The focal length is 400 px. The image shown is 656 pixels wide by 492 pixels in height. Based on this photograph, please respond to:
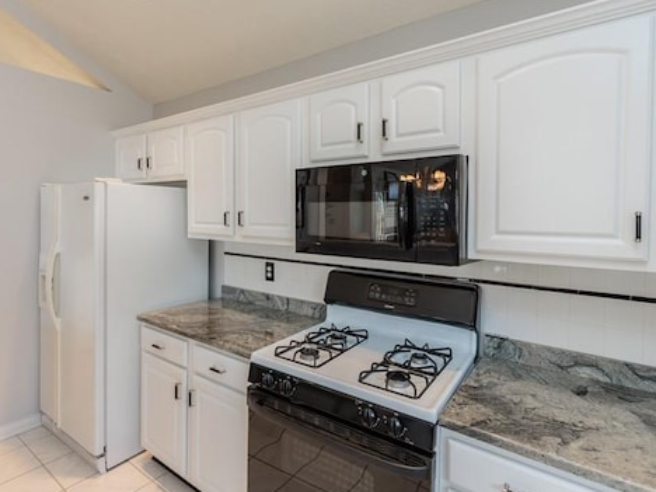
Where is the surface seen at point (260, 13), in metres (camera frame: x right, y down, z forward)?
(-0.37, -1.28, 2.11)

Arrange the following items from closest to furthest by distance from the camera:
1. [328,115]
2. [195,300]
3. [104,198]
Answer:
[328,115] < [104,198] < [195,300]

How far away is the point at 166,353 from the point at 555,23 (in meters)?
2.31

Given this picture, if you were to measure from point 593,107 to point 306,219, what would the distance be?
116 cm

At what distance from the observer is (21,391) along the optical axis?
110 inches

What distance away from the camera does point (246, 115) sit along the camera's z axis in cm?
215

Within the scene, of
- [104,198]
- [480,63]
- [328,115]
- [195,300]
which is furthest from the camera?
[195,300]

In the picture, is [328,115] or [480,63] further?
[328,115]

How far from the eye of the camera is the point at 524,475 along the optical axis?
3.81ft

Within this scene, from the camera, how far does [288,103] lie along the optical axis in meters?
1.97

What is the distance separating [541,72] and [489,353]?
3.77 ft

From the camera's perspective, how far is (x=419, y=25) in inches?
76.0

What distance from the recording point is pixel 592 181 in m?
1.26

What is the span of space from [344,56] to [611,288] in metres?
1.70

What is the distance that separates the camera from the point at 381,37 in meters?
2.05

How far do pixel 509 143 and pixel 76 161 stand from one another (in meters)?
2.97

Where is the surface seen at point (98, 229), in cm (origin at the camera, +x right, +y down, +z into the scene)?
(-131, -10, 224)

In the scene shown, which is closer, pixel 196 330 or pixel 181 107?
pixel 196 330

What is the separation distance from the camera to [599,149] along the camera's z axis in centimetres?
124

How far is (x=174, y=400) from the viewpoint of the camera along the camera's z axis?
2187 millimetres

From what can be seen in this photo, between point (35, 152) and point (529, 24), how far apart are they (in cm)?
307

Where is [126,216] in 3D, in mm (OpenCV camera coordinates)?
(-1207, -181, 2358)

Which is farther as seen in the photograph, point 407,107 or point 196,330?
point 196,330
